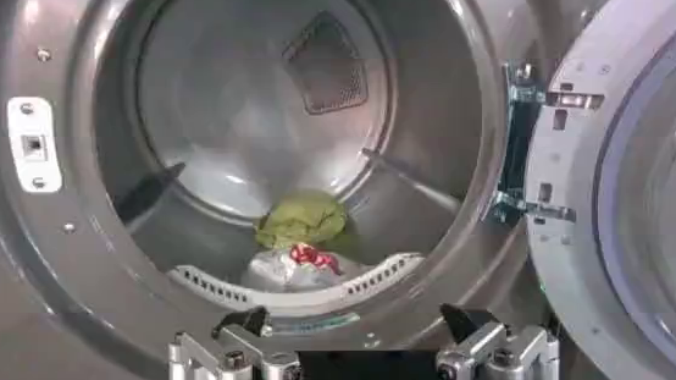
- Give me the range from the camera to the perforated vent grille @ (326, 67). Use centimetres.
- 12.7 centimeters
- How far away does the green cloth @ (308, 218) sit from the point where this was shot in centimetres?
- 11.7 centimeters
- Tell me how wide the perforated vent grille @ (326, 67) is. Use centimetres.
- 2.2 centimeters
